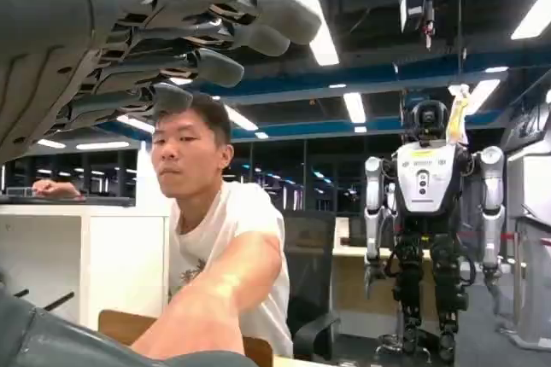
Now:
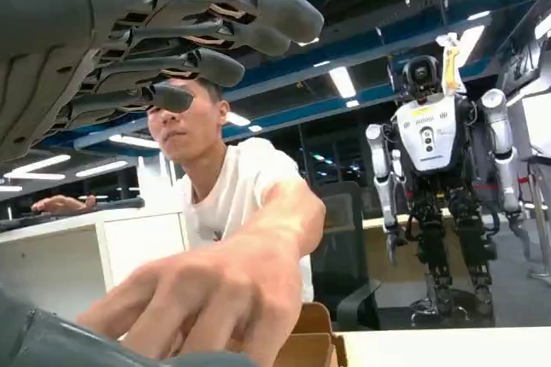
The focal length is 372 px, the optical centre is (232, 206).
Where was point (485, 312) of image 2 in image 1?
[446, 359]
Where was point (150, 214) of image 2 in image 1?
[136, 215]
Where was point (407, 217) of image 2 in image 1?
[390, 253]
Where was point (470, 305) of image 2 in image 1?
[434, 348]
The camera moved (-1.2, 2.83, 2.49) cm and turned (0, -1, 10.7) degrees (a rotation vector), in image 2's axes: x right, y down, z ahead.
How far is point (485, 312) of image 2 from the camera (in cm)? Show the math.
Same point in image 1: (446, 359)
Lens distortion: small
Without the rotation = (446, 359) rotated by (0, 1, -10.7) degrees = (480, 317)
Disparity in x = 480 - 485 = -5 px, too small to triangulate
Depth ≈ 188.5 cm
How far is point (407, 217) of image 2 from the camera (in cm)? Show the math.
Same point in image 1: (390, 253)
Lens distortion: small
Without the rotation = (390, 253) rotated by (0, 1, -10.7) degrees = (404, 222)
Disparity in y = 222 - 217 = 5 px, too small to triangulate
Depth ≈ 208.5 cm
